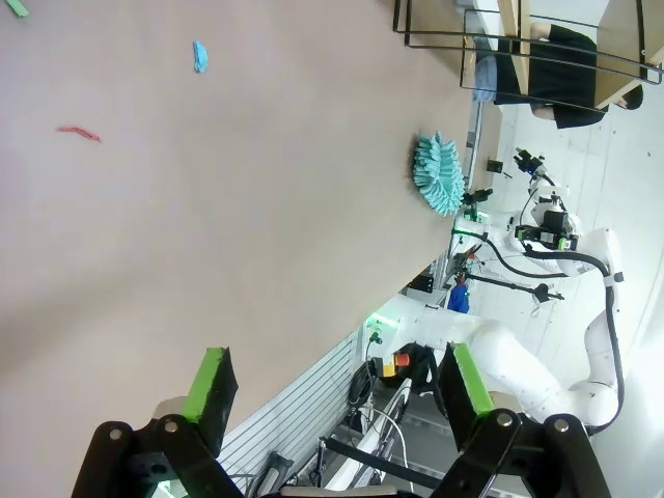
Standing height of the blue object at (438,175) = 4.5 centimeters
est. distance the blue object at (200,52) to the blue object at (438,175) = 48.3 centimeters
